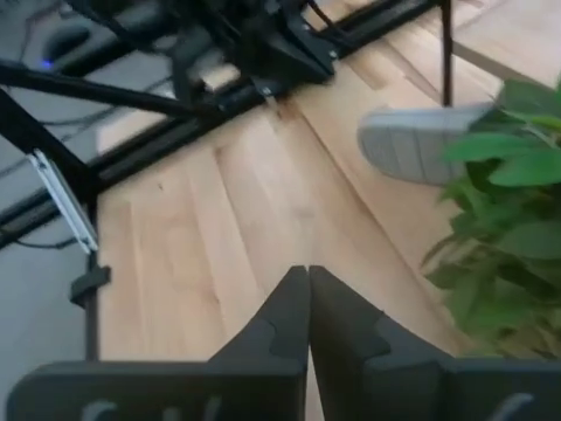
(1) Would moving the resting grey slide left or right bring it to the horizontal centre of the image?
Solution: Left
(2) With the wrist camera held in place, toward which side should the plant be moved to centre it horizontally in the image?
Solution: Left
(3) To drag the plant across to the resting grey slide, does it go up or down in the image?
Solution: Up
